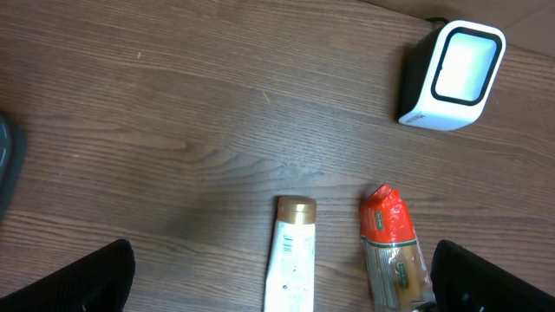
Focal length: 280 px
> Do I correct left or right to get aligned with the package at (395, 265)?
My answer: right.
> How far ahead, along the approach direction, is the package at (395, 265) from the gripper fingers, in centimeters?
18.6 centimeters more.
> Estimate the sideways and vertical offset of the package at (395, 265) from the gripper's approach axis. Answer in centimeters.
Go 14.8 centimeters to the right and 20.6 centimeters down.
